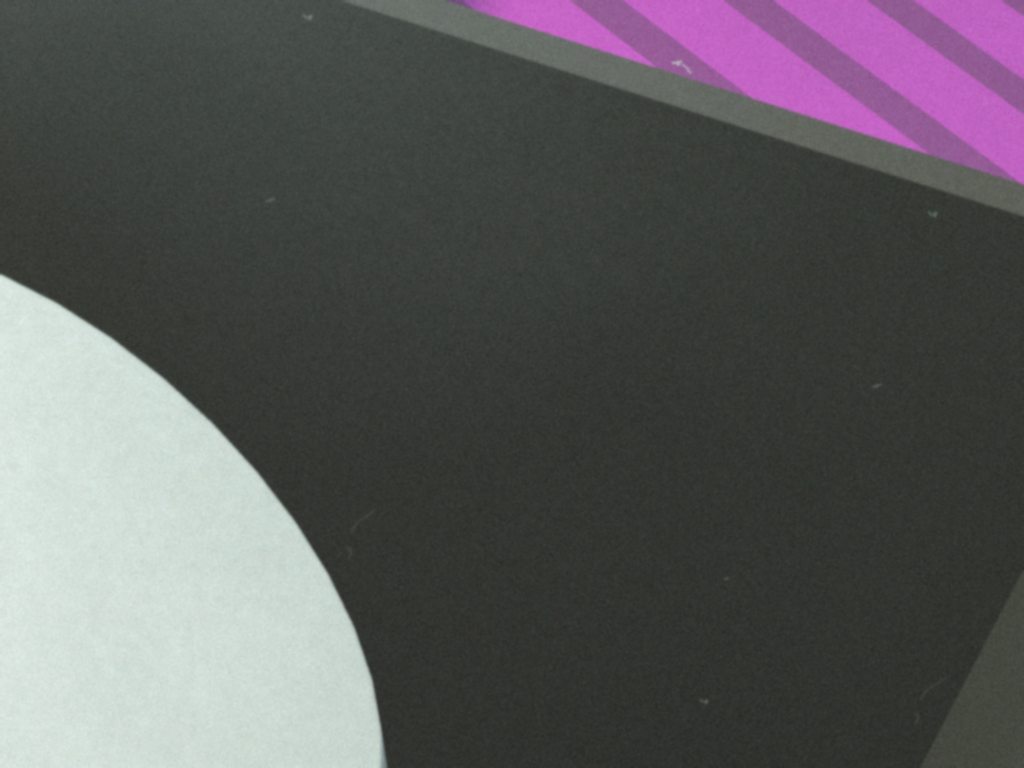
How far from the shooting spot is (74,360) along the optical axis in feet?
1.114

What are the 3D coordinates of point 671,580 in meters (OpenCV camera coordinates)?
(0.020, 0.024, 0.421)

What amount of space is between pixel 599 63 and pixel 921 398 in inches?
2.24

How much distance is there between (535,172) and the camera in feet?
1.283

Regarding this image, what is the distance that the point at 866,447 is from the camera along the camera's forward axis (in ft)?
1.345

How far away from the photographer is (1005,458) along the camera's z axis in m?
0.410

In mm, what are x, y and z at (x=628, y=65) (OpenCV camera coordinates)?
(13, -36, 391)

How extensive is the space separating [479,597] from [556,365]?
35 millimetres

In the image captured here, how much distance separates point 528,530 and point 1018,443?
6.0cm

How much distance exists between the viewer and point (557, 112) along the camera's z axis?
1.270 ft

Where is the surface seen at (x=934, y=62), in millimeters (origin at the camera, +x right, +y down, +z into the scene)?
(103, -79, 839)

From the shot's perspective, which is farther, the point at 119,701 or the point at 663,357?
the point at 663,357

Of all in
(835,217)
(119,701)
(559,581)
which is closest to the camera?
(119,701)

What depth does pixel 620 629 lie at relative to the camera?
16.76 inches

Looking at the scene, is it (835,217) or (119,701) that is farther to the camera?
(835,217)

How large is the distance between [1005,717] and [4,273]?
0.425 ft

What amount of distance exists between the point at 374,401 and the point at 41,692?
115 mm

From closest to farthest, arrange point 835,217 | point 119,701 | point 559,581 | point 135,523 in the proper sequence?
point 119,701 → point 135,523 → point 835,217 → point 559,581

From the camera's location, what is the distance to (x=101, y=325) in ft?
1.325

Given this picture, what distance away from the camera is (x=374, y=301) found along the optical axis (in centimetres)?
40.1

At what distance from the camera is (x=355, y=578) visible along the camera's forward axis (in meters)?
0.423

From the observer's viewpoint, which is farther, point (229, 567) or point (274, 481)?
point (274, 481)
